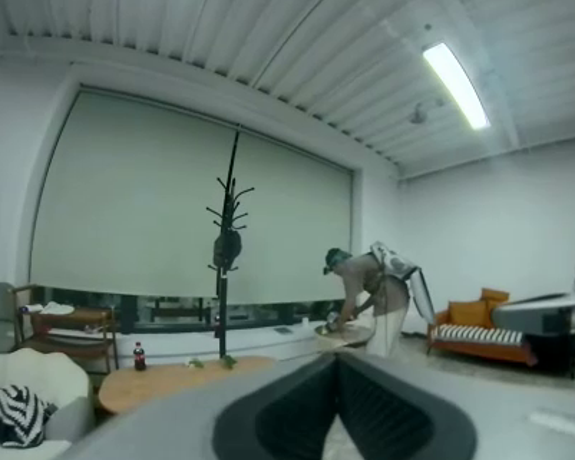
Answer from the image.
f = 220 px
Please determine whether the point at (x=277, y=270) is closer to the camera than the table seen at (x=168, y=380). no
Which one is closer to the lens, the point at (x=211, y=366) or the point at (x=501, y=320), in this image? point at (x=501, y=320)
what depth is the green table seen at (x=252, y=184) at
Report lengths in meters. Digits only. green table not found
